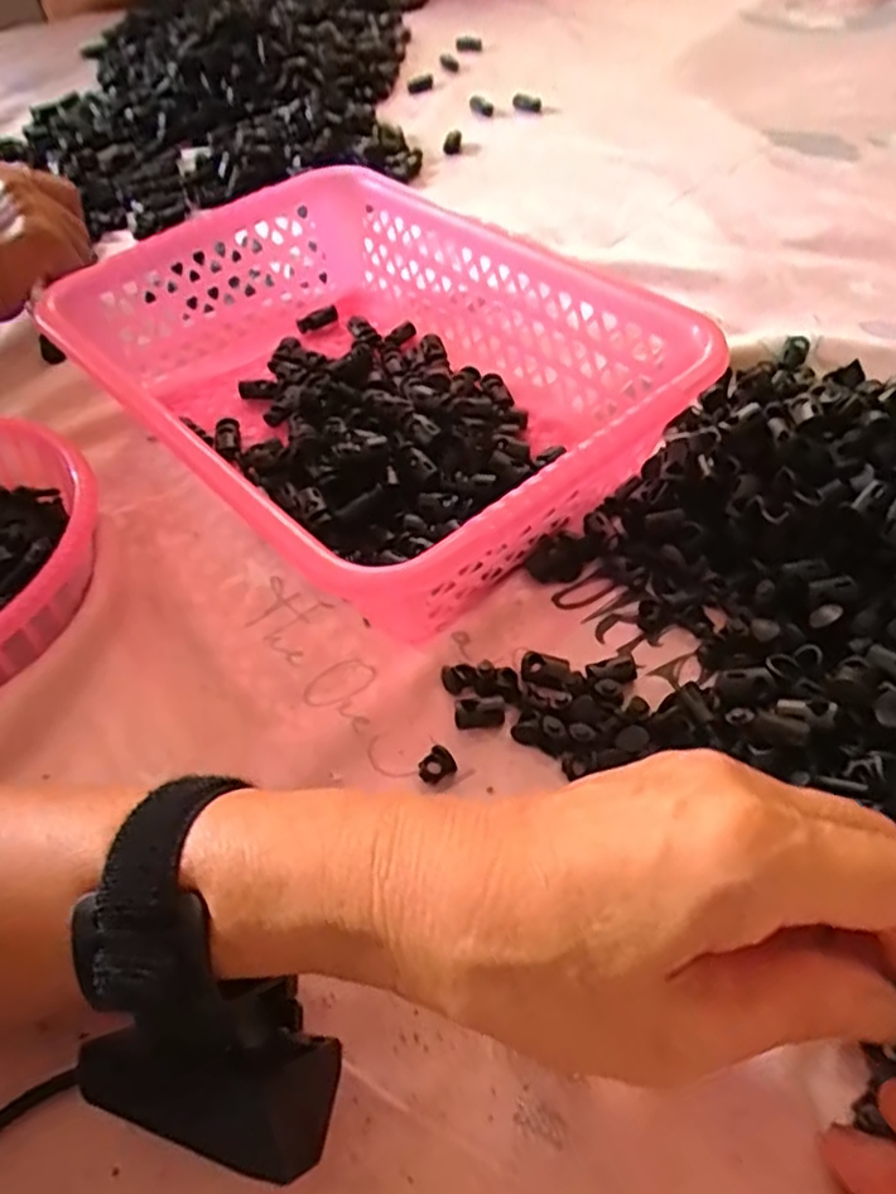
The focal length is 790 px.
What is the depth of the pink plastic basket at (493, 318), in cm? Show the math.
Edges: (100, 260), (469, 607)
Actual span ≈ 26.0 cm
Span in the image = √((469 - 100)² + (607 - 260)²) = 507 px
Distance from the camera = focal length · actual span / span in the image = 790 · 26.0 / 507 = 40.5 cm
